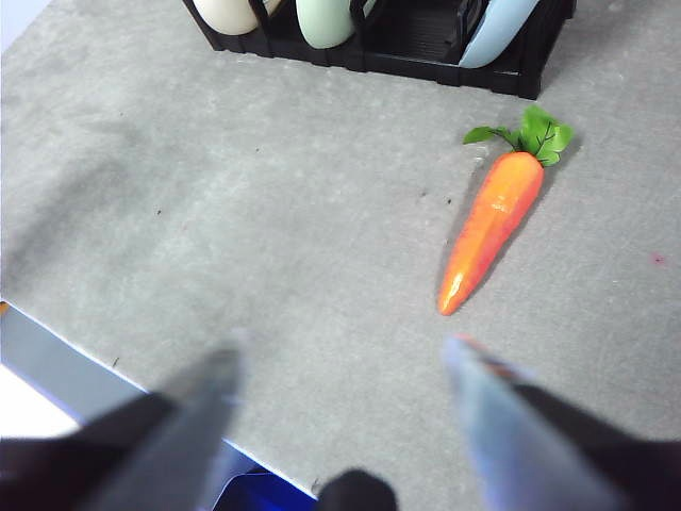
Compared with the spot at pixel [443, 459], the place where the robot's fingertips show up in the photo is higher.
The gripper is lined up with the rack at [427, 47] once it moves 8.1 centimetres to the right and 9.1 centimetres up.
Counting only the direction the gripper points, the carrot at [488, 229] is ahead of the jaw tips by 23.0 centimetres.
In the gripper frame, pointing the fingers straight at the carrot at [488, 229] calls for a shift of 10.6 centimetres to the right and 4.2 centimetres down.
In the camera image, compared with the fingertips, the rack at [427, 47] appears higher.
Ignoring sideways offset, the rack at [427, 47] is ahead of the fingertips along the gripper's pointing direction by 41.8 centimetres.
